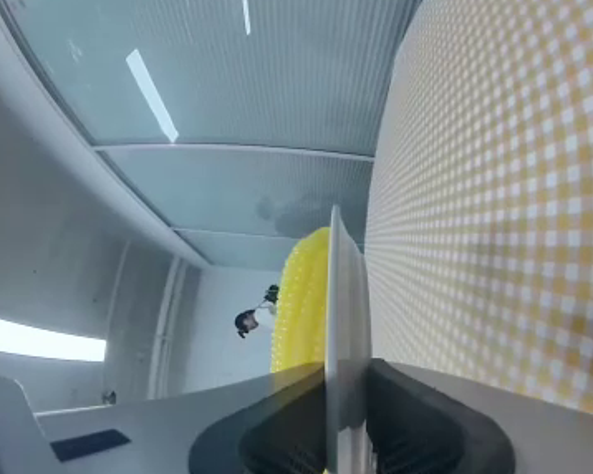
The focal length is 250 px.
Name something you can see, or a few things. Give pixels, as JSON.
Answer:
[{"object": "plate", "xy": [335, 314]}, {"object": "corn", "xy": [303, 297]}]

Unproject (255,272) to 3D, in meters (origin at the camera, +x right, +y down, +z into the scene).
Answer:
(-0.534, 0.460, 3.302)

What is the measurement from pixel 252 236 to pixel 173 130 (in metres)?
1.210

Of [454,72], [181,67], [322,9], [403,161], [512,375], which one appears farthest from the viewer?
[181,67]

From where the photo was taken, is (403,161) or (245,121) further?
(245,121)

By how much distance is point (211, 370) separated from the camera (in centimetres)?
299.9

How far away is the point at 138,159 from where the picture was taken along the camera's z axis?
1.465m

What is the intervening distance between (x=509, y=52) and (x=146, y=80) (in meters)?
1.256

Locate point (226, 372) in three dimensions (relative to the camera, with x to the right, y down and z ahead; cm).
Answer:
(-93.9, 167.2, 297.6)

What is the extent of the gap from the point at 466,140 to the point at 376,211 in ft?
1.749

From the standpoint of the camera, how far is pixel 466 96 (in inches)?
9.04

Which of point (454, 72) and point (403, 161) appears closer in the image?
point (454, 72)

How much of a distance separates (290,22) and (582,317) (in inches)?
37.47

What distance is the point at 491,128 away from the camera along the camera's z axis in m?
0.182

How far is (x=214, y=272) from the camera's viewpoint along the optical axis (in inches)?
133.25

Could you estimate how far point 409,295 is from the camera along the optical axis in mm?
391

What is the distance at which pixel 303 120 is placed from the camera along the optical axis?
3.373 feet

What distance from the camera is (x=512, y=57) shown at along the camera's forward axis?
140 millimetres
